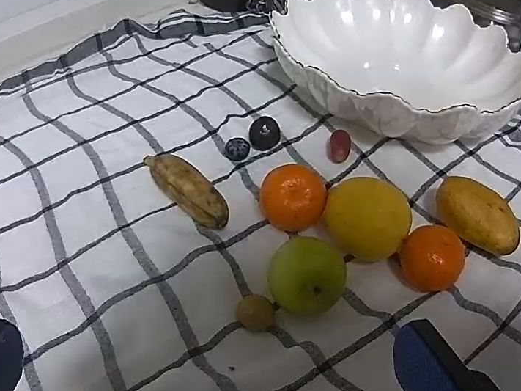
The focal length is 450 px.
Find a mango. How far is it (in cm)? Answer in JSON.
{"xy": [477, 215], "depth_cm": 28.7}
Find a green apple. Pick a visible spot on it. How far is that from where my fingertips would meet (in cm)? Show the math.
Where the fingertips would meet: at (207, 311), depth ≈ 13.1 cm
Green apple: at (306, 274), depth ≈ 25.8 cm
Ahead = object depth - fingertip depth = 25.8 - 13.1 = 12.7 cm
Right of the fingertips ≈ 5.8 cm
Down from the fingertips ≈ 1.3 cm
Total distance = √(ahead² + right² + down²) = √(12.7² + 5.8² + 1.3²) = 14.0 cm
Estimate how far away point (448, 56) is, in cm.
48.0
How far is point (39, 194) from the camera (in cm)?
37.3
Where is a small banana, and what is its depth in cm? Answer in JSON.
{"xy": [187, 191], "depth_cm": 33.2}
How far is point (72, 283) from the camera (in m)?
0.306
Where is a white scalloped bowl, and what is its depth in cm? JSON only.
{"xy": [403, 61], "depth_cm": 49.5}
